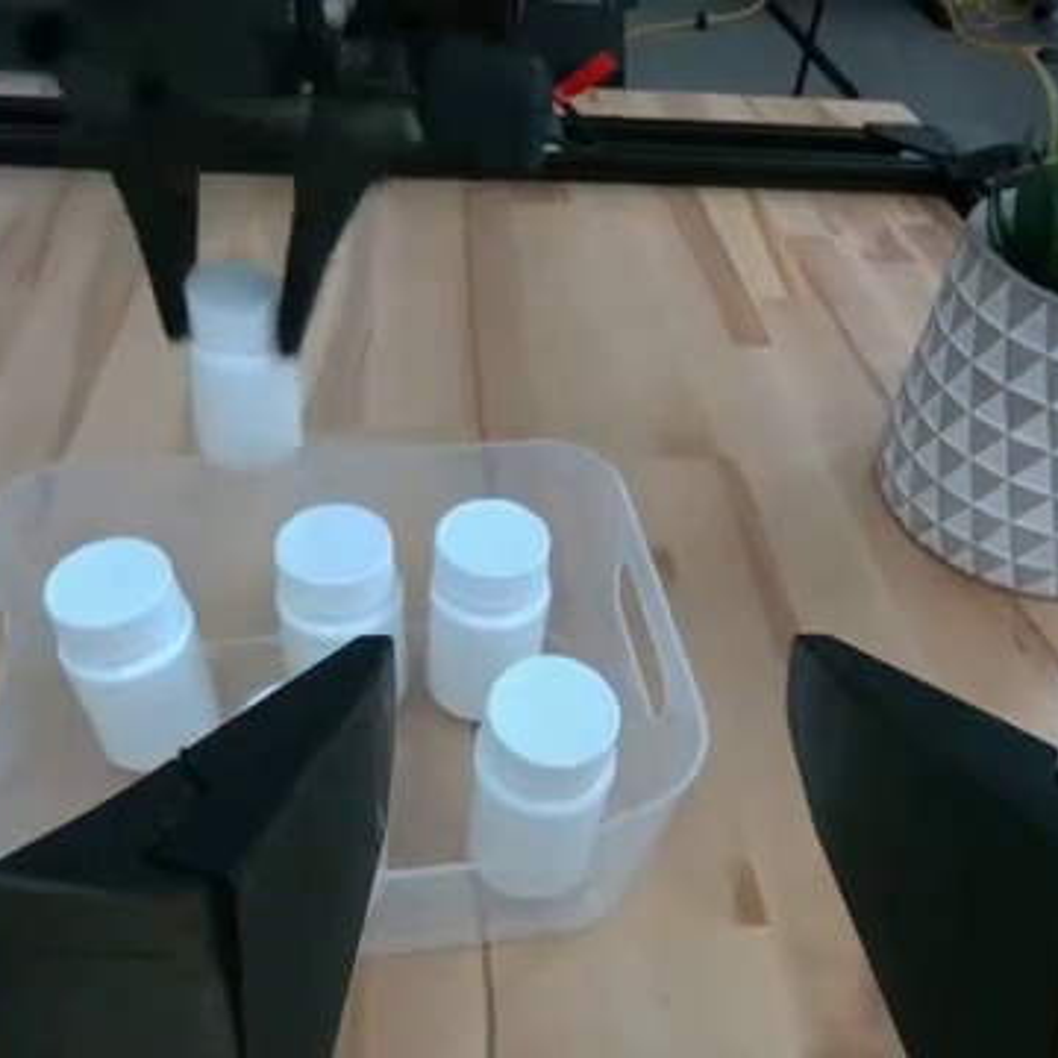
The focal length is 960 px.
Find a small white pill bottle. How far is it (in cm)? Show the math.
Position in the image: (551, 718)
Endpoints: (475, 772), (613, 783)
Apparent size = √((613 − 475)² + (783 − 772)²) = 138 px
Physical size ≈ 3.7 cm
Distance = focal length × physical size ÷ apparent size = 960 × 3.7 ÷ 138 = 25.7 cm
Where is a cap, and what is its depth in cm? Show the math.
Position in the image: (121, 615)
Endpoints: (88, 544), (138, 660)
Apparent size = √((138 − 88)² + (660 − 544)²) = 126 px
Physical size ≈ 3.8 cm
Distance = focal length × physical size ÷ apparent size = 960 × 3.8 ÷ 126 = 29.0 cm
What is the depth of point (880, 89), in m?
3.322
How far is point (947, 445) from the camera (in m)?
0.390
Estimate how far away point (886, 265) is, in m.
0.610
